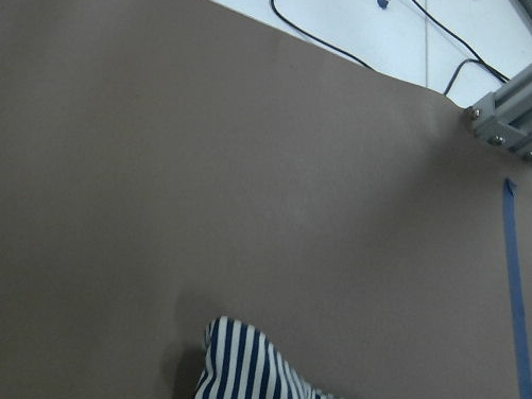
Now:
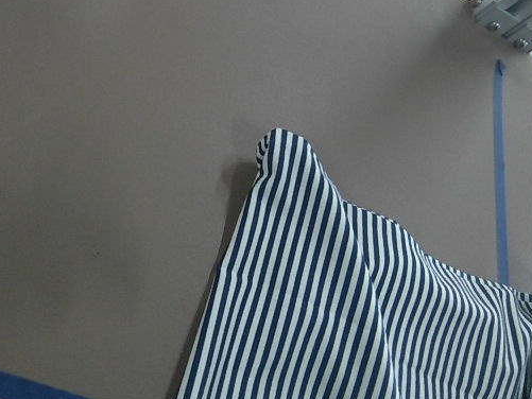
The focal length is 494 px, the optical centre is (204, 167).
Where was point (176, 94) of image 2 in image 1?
[110, 272]
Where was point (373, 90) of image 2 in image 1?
[354, 235]
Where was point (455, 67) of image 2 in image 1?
[453, 193]
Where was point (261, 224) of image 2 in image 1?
out of view
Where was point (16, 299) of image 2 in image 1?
out of view
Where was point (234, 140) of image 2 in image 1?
[179, 323]
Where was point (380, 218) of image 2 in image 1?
out of view
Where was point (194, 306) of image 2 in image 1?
out of view
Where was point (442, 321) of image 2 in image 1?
out of view
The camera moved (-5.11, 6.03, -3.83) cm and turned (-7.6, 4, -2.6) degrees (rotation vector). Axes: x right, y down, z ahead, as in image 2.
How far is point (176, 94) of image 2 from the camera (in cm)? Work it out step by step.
Same point in image 1: (110, 272)
Lens distortion: small
Corrected for the turn = (110, 272) rotated by (7.6, -4, 2.6) degrees = (73, 201)
Shift in y = 201 − 94 = 107 px
Pixels from centre = 201 − 167 = 34 px
Depth = (focal length × move down − pixels from centre × move ahead) / shift = (494 × 6.03 − 34 × (-3.83)) / 107 = (2978.82 − (-130.22)) / 107 = 3109.04 / 107 = 29.1 cm
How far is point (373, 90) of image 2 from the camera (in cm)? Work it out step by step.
Same point in image 1: (354, 235)
Lens distortion: small
Corrected for the turn = (354, 235) rotated by (7.6, -4, 2.6) degrees = (314, 174)
Shift in y = 174 − 90 = 84 px
Pixels from centre = 174 − 167 = 7 px
Depth = (focal length × move down − pixels from centre × move ahead) / shift = (494 × 6.03 − 7 × (-3.83)) / 84 = (2978.82 − (-26.81)) / 84 = 3005.63 / 84 = 35.8 cm
